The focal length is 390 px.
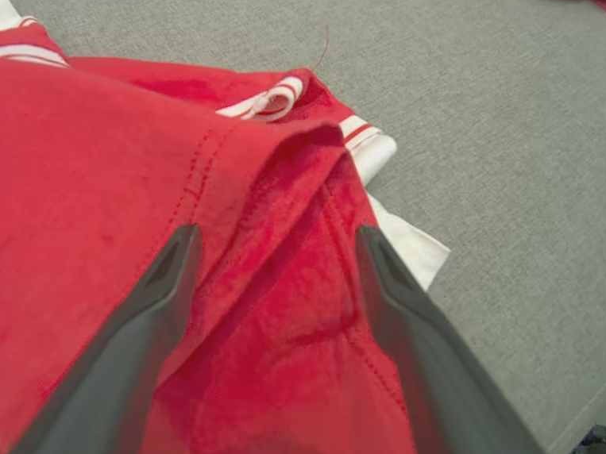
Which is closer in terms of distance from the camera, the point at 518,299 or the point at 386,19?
the point at 518,299

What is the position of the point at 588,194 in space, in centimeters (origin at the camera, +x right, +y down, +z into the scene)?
(14.8, -1.7, 21.4)

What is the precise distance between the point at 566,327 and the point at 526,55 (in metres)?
0.168

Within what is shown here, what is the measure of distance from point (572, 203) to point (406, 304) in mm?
172

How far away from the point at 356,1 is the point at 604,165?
16.9 centimetres

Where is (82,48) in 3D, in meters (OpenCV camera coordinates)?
(-0.100, -0.082, 0.166)

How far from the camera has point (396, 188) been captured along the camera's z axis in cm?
18.5

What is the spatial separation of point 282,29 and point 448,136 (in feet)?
0.350

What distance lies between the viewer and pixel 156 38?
0.184m

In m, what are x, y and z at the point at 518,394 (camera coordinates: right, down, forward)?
(0.086, 0.067, 0.163)

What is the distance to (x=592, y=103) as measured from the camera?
9.63 inches

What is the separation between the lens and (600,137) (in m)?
0.234

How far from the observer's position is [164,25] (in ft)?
0.621

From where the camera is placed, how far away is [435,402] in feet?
0.224

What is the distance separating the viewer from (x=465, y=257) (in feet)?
0.589

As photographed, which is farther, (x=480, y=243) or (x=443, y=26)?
(x=443, y=26)

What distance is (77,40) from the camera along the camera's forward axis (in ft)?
0.546

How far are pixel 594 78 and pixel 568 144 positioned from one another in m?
0.069

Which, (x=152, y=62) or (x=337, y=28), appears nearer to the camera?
(x=152, y=62)

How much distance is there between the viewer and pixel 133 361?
0.068 m

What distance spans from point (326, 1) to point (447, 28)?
0.078 meters
